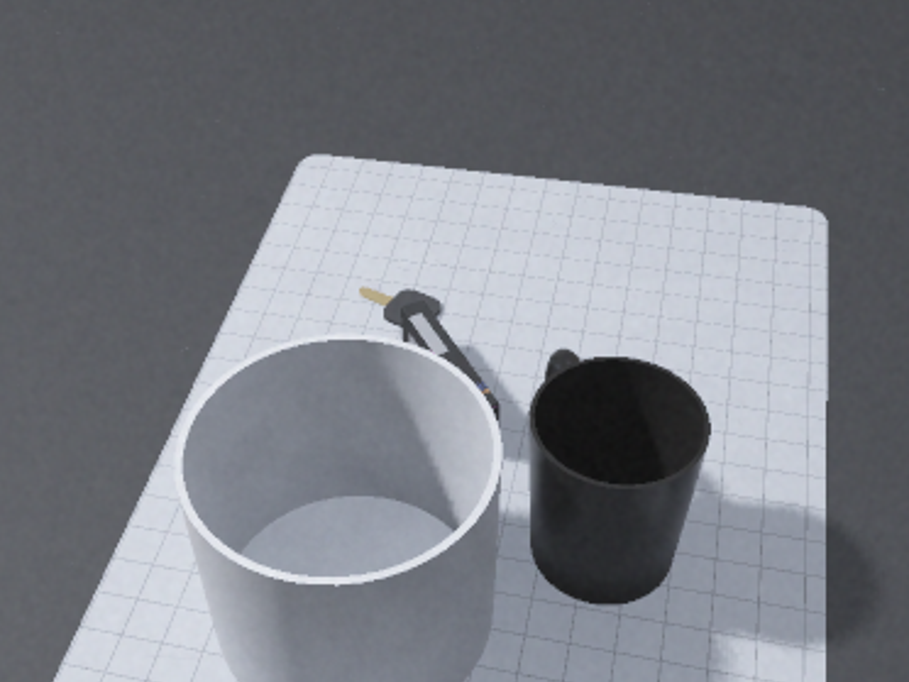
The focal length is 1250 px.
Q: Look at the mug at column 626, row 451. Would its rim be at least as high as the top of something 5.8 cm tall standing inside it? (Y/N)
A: Y.
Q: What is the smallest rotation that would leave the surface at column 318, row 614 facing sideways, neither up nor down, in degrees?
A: 0°.
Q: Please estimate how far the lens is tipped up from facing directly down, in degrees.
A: 46°.
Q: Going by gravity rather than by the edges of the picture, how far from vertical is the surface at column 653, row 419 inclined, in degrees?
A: 3°.
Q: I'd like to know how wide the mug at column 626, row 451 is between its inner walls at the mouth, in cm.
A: 7.1 cm.
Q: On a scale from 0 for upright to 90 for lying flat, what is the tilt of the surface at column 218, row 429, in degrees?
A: 0°.
